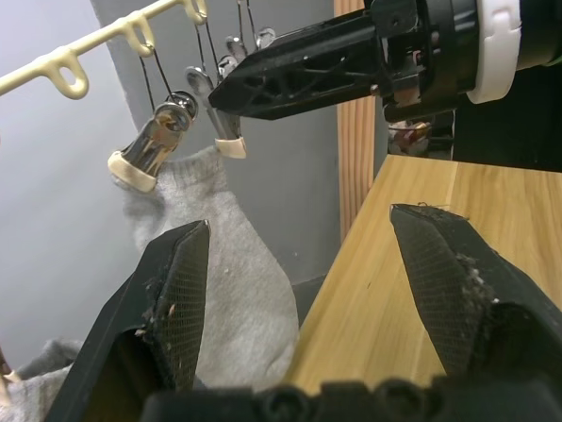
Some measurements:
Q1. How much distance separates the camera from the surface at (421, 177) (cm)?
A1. Roughly 49.8 cm from the viewpoint.

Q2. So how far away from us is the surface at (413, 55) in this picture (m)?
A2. 0.136 m.

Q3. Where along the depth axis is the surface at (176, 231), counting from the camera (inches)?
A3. Maybe 3.6 in.

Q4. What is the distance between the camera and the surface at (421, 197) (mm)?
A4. 458 mm.

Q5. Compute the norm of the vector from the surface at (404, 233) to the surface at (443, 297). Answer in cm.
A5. It comes to 2.7 cm.

